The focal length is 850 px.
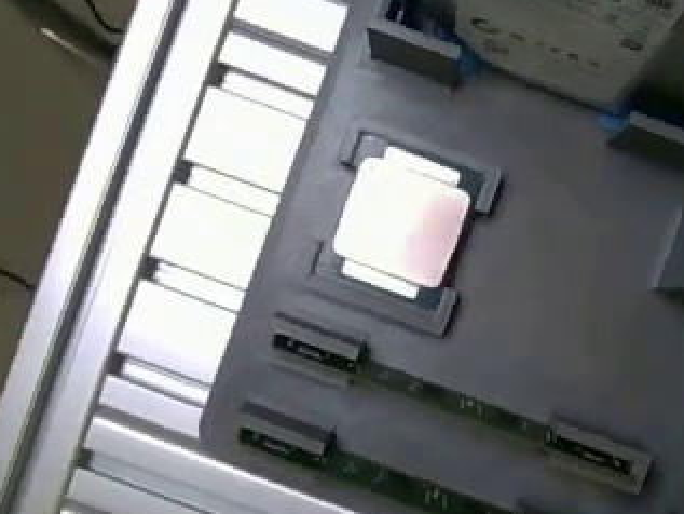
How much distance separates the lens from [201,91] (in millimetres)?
341

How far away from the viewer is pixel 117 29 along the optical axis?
1.216 m

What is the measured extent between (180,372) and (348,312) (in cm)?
7.2

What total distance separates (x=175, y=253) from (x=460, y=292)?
112mm

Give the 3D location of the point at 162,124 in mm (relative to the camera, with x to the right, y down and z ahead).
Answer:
(-69, -51, 341)

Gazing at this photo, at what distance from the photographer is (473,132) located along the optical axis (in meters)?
0.319

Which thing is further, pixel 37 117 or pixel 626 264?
pixel 37 117

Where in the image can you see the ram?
(411, 489)

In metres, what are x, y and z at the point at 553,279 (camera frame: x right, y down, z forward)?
(0.079, 0.009, 0.314)

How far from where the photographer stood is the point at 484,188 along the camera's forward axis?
30.8 cm

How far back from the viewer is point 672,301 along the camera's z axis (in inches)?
12.21

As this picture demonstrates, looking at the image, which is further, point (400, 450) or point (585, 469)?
point (400, 450)

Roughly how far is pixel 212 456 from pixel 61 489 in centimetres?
6.2

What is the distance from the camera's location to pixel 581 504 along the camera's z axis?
30.9 cm

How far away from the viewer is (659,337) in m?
0.309

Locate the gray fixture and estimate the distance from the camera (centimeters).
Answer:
(579, 325), 31.2 centimeters

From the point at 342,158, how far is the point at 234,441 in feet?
0.376

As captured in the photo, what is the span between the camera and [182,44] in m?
0.342

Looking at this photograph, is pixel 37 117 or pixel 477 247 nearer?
pixel 477 247
